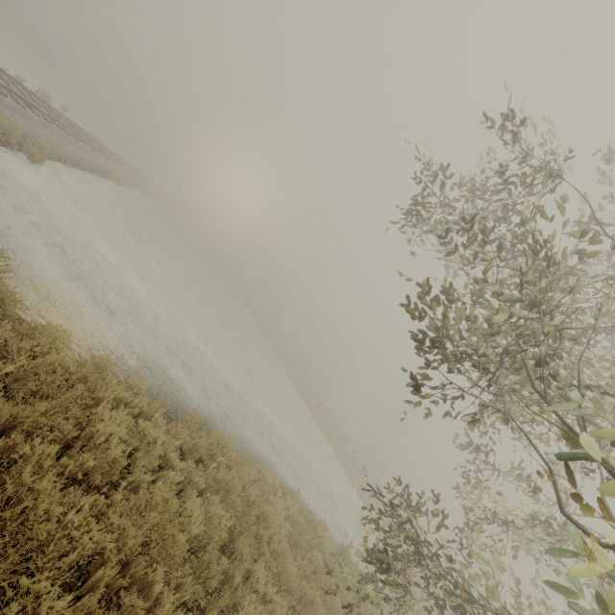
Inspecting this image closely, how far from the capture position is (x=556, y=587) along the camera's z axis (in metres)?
1.82

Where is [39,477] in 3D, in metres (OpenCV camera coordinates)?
(-2.98, 1.89, 3.42)

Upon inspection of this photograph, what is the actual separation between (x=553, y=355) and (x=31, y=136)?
18019 millimetres

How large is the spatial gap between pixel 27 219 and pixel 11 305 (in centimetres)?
545

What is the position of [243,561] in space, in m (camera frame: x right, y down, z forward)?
(-1.18, 4.68, 5.67)

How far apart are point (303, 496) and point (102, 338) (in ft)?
30.2

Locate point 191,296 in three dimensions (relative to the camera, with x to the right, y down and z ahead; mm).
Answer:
(-8508, -812, 22594)

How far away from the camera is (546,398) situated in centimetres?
324

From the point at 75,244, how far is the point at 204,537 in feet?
32.9

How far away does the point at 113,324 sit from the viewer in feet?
27.7

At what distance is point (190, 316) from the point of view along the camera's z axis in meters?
17.6

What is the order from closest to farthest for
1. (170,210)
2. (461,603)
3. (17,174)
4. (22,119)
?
(461,603) < (17,174) < (22,119) < (170,210)

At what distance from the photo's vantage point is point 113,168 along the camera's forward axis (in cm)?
2356

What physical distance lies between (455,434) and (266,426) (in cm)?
903

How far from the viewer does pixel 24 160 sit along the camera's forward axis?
449 inches

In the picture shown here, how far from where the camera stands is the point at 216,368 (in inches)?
563

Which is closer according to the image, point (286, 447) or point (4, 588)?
point (4, 588)

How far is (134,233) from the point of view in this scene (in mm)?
20922

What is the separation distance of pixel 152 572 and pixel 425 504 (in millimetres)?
5463

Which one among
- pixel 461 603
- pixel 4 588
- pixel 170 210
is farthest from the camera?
pixel 170 210

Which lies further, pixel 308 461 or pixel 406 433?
pixel 406 433

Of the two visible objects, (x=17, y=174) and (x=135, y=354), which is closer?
(x=135, y=354)

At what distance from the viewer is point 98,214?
53.6ft
